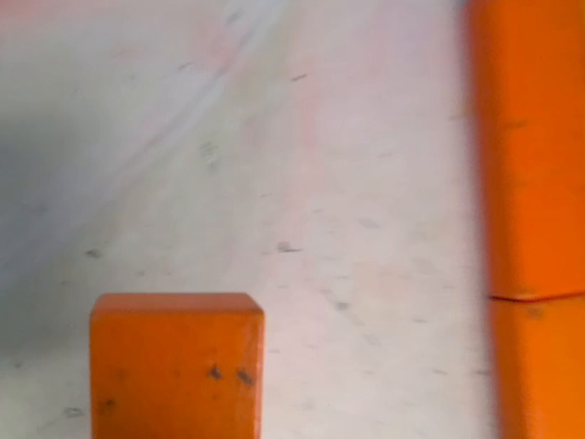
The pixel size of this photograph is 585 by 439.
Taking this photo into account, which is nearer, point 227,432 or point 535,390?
point 227,432

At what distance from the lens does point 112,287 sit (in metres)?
0.138

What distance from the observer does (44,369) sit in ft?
0.430

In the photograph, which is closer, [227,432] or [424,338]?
[227,432]

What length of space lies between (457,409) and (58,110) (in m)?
0.156

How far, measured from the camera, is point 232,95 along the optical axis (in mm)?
150

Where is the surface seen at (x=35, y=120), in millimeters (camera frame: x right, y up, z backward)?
(-78, 28, -132)

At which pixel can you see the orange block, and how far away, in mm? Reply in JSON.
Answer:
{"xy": [175, 428], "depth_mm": 72}

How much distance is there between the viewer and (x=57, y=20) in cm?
13.5

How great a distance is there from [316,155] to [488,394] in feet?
0.304

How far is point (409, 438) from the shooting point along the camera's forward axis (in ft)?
0.542

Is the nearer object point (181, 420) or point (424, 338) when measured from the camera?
point (181, 420)

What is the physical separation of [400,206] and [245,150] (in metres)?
0.052

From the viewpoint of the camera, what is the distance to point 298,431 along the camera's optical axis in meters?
0.154

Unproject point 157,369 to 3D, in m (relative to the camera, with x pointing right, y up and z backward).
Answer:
(-0.021, -0.022, -0.071)

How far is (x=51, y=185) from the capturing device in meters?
0.133

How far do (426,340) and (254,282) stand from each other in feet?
0.194

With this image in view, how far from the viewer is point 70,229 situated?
0.134 m
